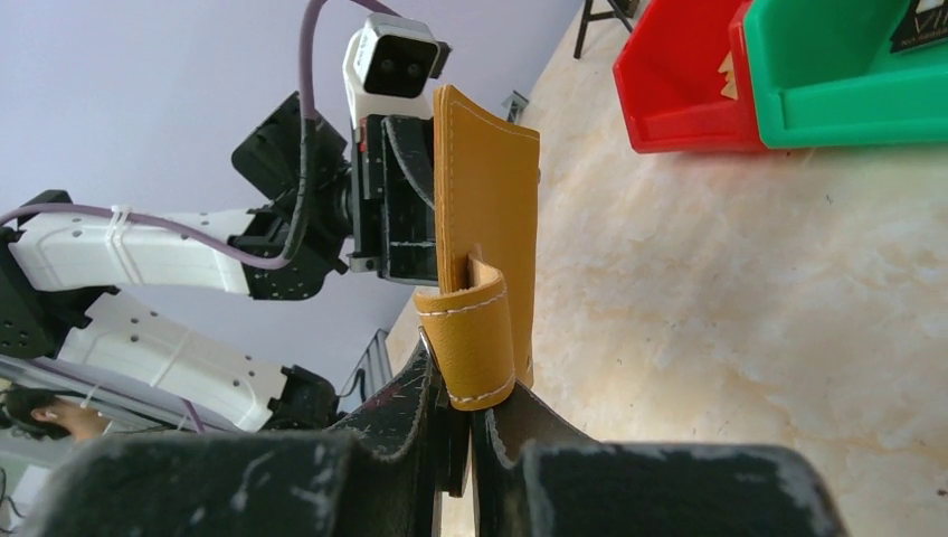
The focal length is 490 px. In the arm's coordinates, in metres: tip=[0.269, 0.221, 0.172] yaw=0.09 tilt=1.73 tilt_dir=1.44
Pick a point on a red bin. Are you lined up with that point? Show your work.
Red bin: pixel (682, 118)
Going straight down, the gripper lands at: (771, 506)
Error right in the picture ≈ 0.090 m (measured in the arm's xy plane; from this camera angle, the point appears left of the landing spot)
Error up in the picture ≈ 0.204 m
Picture right, in the arm's axes = (cos(yaw), sin(yaw)) = (cos(0.09), sin(0.09)) = (0.996, 0.090)
Picture up, in the arm's axes = (-sin(yaw), cos(yaw)) = (-0.090, 0.996)
Move = error right × picture right + error up × picture up = 0.090 × (0.996, 0.090) + 0.204 × (-0.090, 0.996) = (0.071, 0.211) m
Target = tip + move = (0.269, 0.221) + (0.071, 0.211) = (0.340, 0.432) m
Distance to move = √(0.071² + 0.211²) = 0.223 m
Lined up (within 0.02 m)? 0.223 ≥ 0.02, so no
